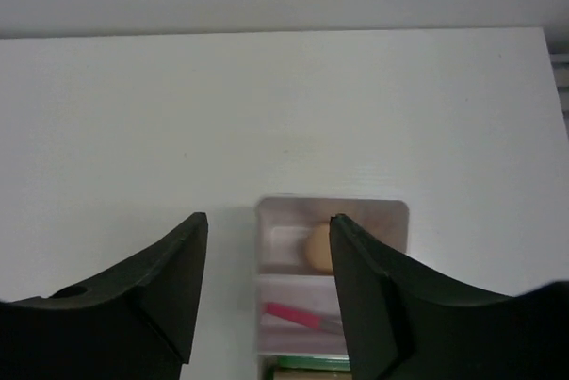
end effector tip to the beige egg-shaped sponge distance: 7.6 inches.
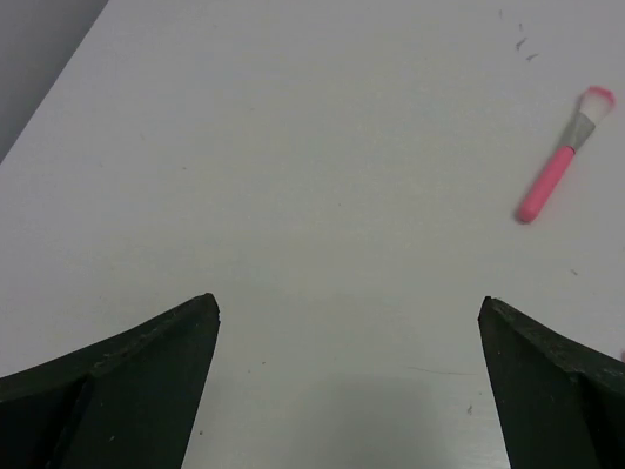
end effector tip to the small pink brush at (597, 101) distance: 9.9 inches.
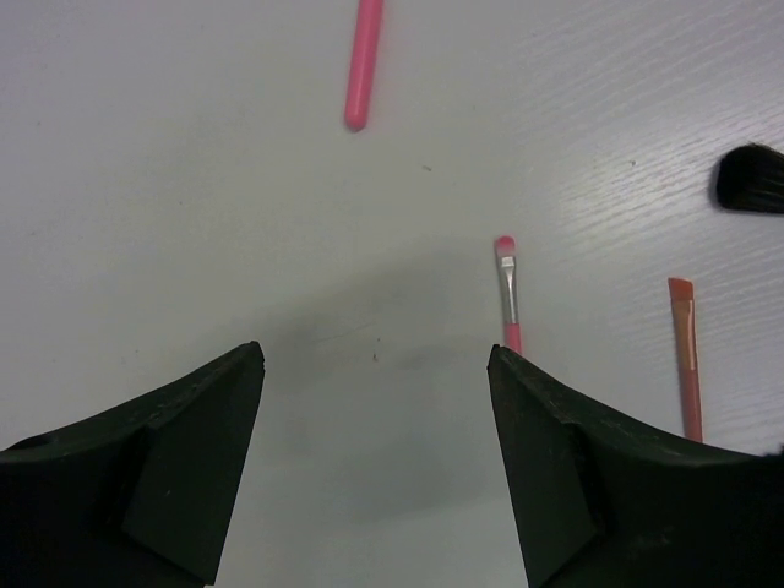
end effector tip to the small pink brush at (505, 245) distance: 3.7 inches.
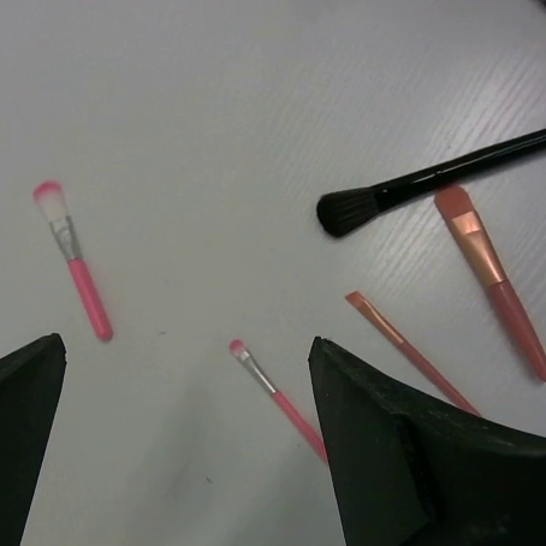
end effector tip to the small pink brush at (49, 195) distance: 9.3 inches.
